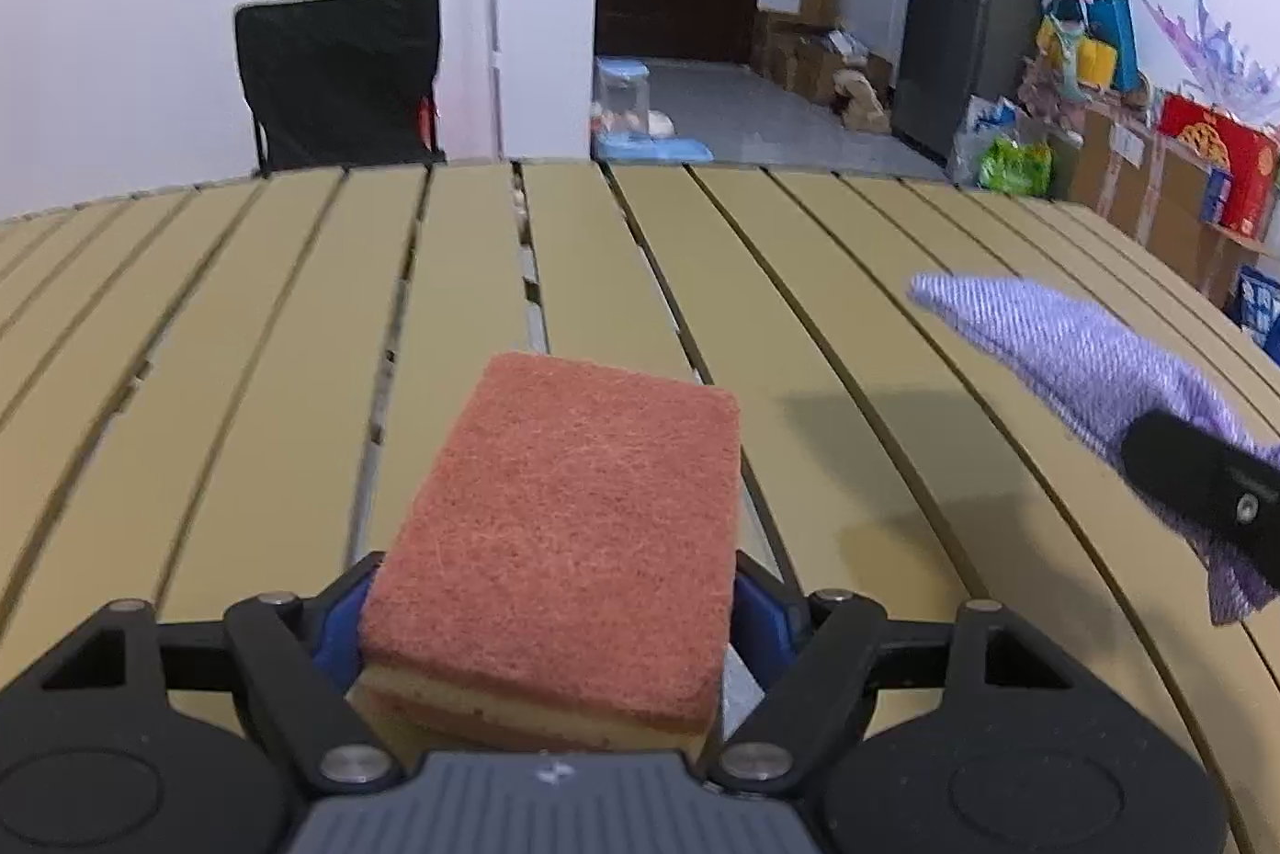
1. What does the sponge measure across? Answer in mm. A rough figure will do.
~63 mm
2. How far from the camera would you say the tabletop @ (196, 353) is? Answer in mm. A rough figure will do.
~270 mm
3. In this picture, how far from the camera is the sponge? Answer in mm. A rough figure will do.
~131 mm
